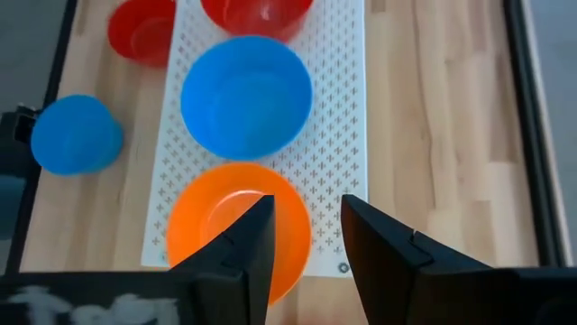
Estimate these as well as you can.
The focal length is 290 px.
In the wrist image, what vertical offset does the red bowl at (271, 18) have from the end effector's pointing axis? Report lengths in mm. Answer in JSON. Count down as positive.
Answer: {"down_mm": -90}
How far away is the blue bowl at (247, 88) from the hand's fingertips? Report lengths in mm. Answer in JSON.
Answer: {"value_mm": 219}
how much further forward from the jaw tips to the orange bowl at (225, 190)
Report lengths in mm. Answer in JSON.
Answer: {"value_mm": 143}
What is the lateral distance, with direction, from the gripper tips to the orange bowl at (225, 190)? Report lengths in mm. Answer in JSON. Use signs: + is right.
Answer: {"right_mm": -66}
